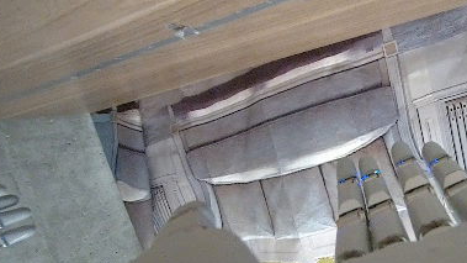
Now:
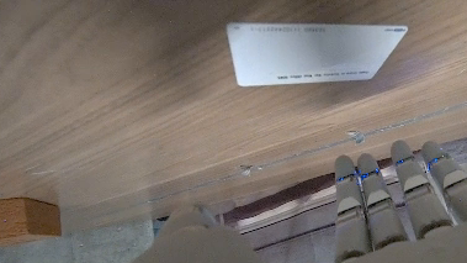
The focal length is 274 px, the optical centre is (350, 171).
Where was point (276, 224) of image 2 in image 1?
[231, 115]
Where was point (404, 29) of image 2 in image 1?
out of view
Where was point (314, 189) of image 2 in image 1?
[268, 76]
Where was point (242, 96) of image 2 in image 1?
out of view
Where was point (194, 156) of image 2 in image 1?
out of view
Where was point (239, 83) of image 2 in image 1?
out of view
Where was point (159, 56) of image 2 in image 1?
out of view
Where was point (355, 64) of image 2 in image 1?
out of view
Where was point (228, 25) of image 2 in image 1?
out of view
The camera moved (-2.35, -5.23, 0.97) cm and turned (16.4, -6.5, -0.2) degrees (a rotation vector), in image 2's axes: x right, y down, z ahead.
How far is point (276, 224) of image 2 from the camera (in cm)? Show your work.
Match in image 1: (231, 115)
Lens distortion: small, but non-square pixels can throw off triangulation
Depth by eye: about 69.9 cm
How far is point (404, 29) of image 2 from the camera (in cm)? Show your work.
Match in image 1: out of view, so can't triangulate
Depth by eye: about 14.4 cm
